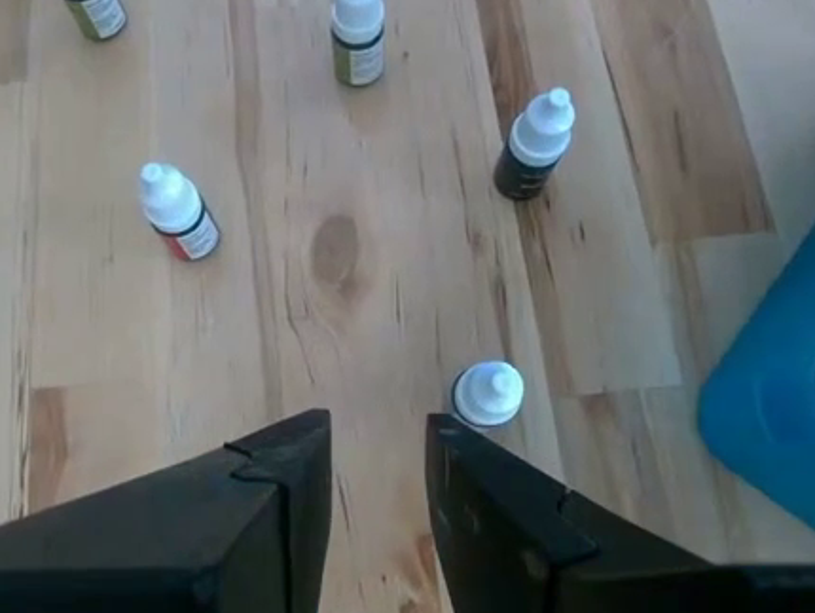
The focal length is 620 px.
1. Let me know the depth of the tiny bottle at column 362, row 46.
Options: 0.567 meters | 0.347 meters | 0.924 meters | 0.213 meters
0.213 meters
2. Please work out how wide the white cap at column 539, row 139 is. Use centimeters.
2.3 centimeters
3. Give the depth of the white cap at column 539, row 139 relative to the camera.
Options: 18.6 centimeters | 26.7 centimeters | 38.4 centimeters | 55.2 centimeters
18.6 centimeters
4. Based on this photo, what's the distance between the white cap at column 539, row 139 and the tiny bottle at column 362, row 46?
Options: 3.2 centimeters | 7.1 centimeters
7.1 centimeters
